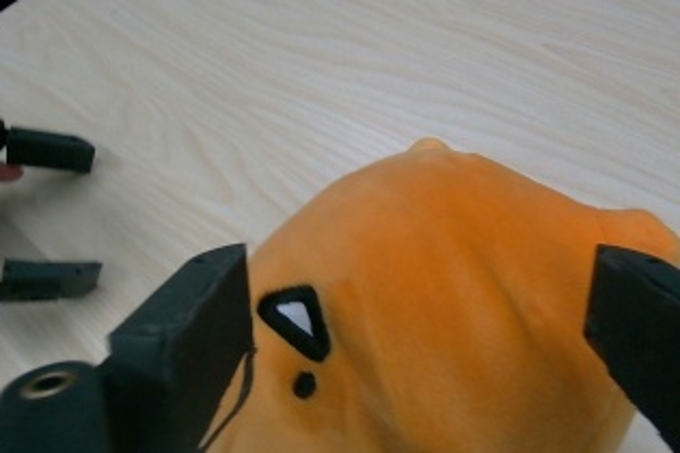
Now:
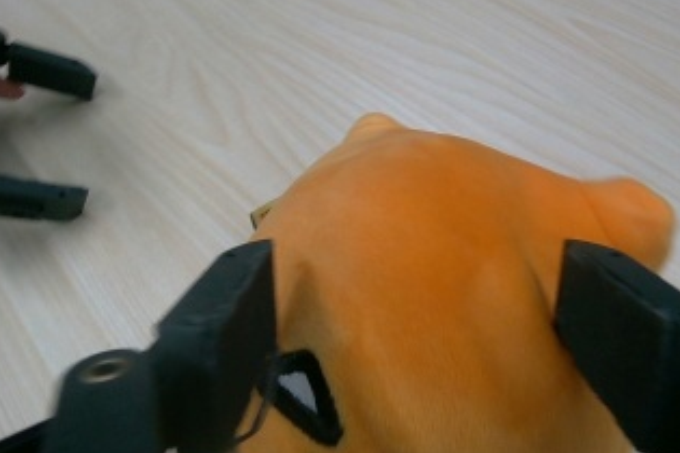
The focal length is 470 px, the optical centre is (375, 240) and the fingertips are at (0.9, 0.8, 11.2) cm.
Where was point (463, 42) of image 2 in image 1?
[445, 76]
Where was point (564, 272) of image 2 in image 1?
[596, 279]
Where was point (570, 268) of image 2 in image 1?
[604, 274]
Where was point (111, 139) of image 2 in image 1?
[115, 209]
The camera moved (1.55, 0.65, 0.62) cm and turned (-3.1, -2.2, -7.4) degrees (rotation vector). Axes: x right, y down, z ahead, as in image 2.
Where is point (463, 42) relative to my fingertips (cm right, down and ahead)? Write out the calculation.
In image 1: (445, 76)
Lens distortion: small
Corrected for the turn = (445, 76) rotated by (3.1, 2.2, 7.4) degrees = (488, 58)
Parallax in x = 488 - 463 = 25 px
Pixels from centre = 488 - 375 = 113 px
Depth = (focal length · move right - pixels from centre · move ahead) / parallax = (470 · 1.55 - 113 · 0.62) / 25 = (728.5 - 70.06) / 25 = 658.44 / 25 = 26.3 cm
Right of the camera = (x - centre x) · depth / focal length = (463 - 375) · 26.3 / 470 = 4.9 cm
Down from the camera = (y - centre y) · depth / focal length = (42 - 240) · 26.3 / 470 = -11.1 cm
Offset = (right, down, depth) - fingertips = (4.9, -11.1, 26.3) - (0.9, 0.8, 11.2) = (4.0, -11.9, 15.1) cm
Between the fingers? no
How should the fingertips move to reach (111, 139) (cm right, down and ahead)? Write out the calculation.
In image 1: (115, 209)
Lens distortion: small
Corrected for the turn = (115, 209) rotated by (3.1, 2.2, 7.4) degrees = (144, 153)
Parallax in x = 144 - 111 = 33 px
Pixels from centre = 144 - 375 = -231 px
Depth = (focal length · move right - pixels from centre · move ahead) / parallax = (470 · 1.55 - (-231) · 0.62) / 33 = (728.5 - (-143.22)) / 33 = 871.72 / 33 = 26.4 cm
Right of the camera ≈ -15.0 cm
Down from the camera ≈ -5.8 cm
Offset = (right, down, depth) - fingertips = (-15.0, -5.8, 26.4) - (0.9, 0.8, 11.2) = (-15.9, -6.6, 15.2) cm
Between the fingers? no
